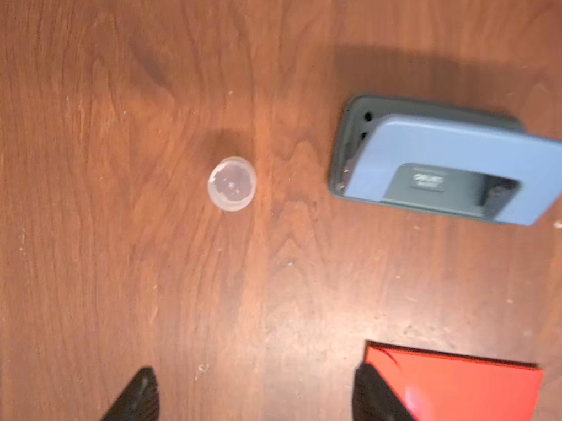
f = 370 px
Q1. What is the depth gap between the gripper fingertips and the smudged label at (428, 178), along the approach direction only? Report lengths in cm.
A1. Roughly 12.7 centimetres ahead of the tips.

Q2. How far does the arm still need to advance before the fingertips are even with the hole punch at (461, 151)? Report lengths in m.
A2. Something like 0.094 metres.

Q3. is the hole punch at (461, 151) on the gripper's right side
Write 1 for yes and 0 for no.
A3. 1

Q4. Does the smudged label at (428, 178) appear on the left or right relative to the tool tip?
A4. right

